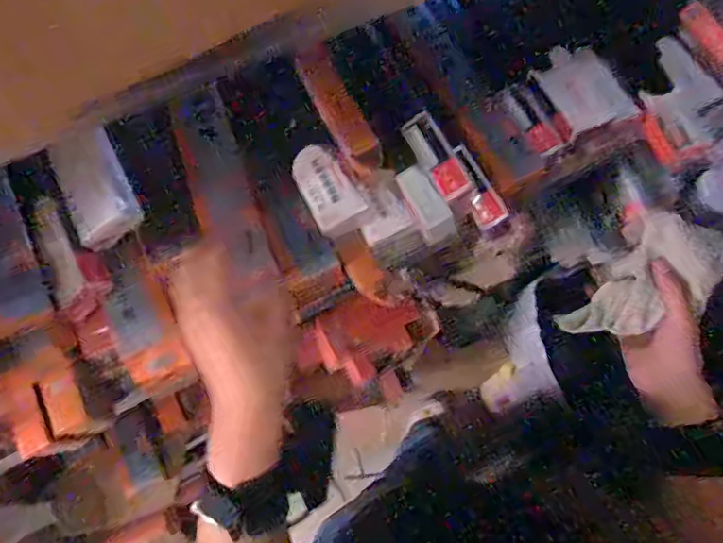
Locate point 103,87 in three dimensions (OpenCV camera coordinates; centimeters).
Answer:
(-19.9, -14.3, 41.8)

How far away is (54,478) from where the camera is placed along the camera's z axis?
609 millimetres

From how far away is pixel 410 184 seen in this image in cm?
45.4

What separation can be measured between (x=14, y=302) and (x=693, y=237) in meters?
0.535

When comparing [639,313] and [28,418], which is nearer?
[28,418]

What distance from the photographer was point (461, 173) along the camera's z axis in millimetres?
441

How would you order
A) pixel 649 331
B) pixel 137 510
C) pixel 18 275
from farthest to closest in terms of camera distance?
pixel 137 510 → pixel 649 331 → pixel 18 275

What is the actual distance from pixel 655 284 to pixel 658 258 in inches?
0.91

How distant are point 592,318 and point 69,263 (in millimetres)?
425

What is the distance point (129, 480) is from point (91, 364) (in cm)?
26.4

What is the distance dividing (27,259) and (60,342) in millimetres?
67

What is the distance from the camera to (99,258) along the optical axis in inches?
16.43

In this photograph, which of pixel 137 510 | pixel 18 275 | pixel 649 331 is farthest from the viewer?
pixel 137 510

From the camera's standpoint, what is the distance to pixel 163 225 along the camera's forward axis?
1.415 feet

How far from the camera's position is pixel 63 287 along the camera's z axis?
410mm

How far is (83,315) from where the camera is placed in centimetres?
41.8

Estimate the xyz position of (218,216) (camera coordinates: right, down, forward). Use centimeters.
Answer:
(-11.5, -4.5, 44.0)

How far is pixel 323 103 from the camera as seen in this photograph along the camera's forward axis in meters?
0.461

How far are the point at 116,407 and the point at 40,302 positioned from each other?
0.104m

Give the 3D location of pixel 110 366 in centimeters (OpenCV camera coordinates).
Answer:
(-20.1, 7.6, 43.8)

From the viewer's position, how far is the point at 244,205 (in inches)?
17.51

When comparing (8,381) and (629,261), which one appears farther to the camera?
(629,261)

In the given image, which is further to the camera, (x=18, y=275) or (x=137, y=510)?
(x=137, y=510)
